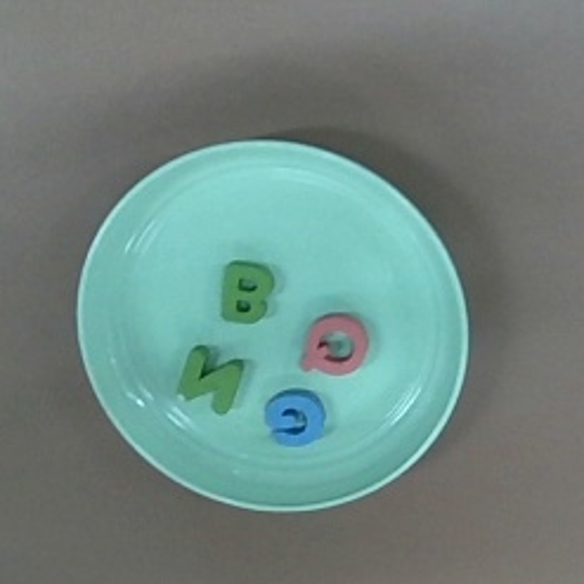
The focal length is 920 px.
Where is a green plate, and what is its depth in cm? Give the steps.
Location: (339, 239)
Edges: (79, 326), (466, 326)
Size in the image = 466 - 79 = 387 px
Actual size ≈ 19.6 cm
Distance = focal length · actual size / size in the image = 920 · 19.6 / 387 = 46.6 cm
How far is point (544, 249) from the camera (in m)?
0.46
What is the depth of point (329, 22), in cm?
43.4
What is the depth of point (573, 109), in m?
0.44
